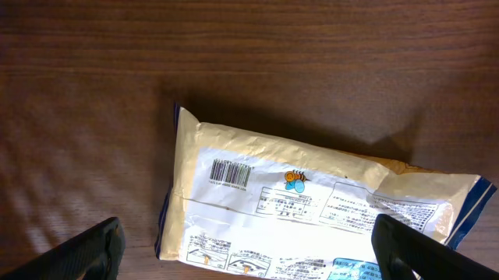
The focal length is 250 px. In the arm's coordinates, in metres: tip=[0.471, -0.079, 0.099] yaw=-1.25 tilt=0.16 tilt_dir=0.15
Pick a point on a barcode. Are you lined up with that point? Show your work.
Barcode: at (229, 172)
Where the gripper would land: (246, 160)
Gap right in the image ≈ -0.011 m
Gap up in the image ≈ -0.009 m
Image right, in the arm's axes = (cos(yaw), sin(yaw)) = (cos(-1.25), sin(-1.25)) = (0.315, -0.949)
Image up, in the arm's axes = (-sin(yaw), cos(yaw)) = (0.949, 0.315)
Move = gap right × image right + gap up × image up = -0.011 × (0.315, -0.949) + (-0.009) × (0.949, 0.315) = (-0.012, 0.008) m
New position = tip + move = (0.471, -0.079) + (-0.012, 0.008) = (0.459, -0.071) m
Length of the move = √((-0.012)² + 0.008²) = 0.014 m
Lined up (within 0.02 m)? 0.014 < 0.02, so yes
